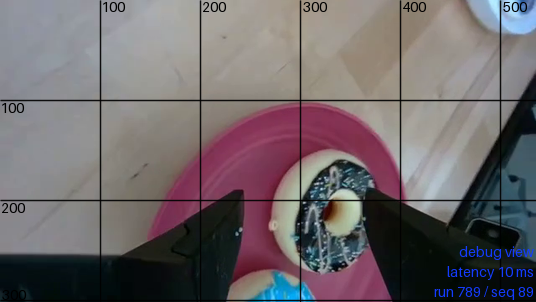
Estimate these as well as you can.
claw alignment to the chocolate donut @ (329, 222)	29 mm right, 48 mm down
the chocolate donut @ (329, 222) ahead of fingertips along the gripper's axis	56 mm
